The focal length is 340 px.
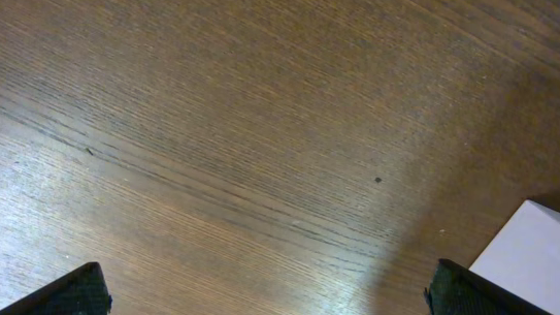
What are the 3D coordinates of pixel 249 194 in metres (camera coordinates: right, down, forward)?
(-0.021, 0.025, 0.226)

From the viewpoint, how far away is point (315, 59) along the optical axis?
0.19 m

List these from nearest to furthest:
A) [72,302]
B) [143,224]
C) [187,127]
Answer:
[72,302] < [187,127] < [143,224]

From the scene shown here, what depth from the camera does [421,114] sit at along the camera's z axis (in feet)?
0.66

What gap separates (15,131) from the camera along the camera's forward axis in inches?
8.53

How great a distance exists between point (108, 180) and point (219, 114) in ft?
0.30

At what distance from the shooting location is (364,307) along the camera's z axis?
0.26m

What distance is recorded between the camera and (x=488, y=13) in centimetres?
18.1

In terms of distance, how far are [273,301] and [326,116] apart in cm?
15.0

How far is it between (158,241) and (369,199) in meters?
0.15

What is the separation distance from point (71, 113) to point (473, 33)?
0.801 feet

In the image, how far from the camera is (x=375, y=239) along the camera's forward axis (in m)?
0.23

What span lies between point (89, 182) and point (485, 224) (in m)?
0.27

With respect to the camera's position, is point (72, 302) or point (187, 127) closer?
point (72, 302)

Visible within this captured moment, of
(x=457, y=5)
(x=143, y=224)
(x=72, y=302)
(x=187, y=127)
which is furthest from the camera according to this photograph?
(x=143, y=224)

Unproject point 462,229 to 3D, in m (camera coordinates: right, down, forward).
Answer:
(0.124, 0.049, 0.229)

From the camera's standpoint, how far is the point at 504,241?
8.88 inches

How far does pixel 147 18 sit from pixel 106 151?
0.296 ft

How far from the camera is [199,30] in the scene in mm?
190

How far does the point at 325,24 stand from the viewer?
186 millimetres

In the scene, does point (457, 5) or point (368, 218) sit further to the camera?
point (368, 218)

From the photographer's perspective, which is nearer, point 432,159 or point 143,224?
point 432,159

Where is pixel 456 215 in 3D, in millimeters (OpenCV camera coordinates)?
(118, 39, 225)
